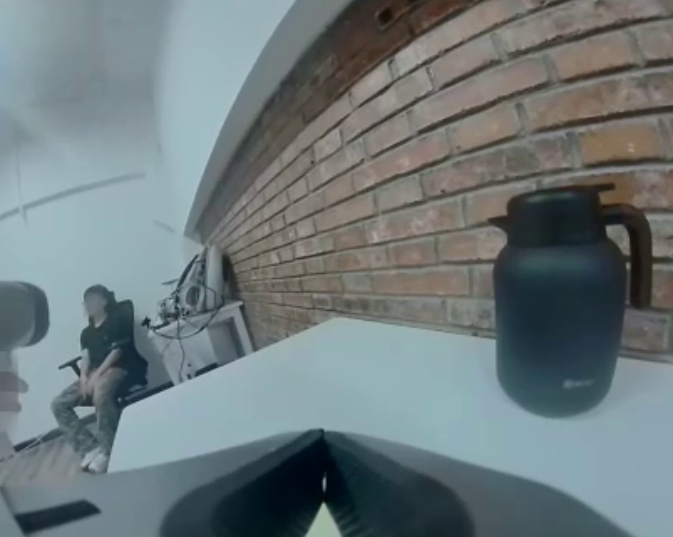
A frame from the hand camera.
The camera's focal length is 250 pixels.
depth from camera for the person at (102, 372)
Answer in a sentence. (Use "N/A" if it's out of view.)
Measured from the camera, the person at (102, 372) is 49.8 inches away.
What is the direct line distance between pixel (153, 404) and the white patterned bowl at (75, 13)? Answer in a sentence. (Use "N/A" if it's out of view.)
N/A
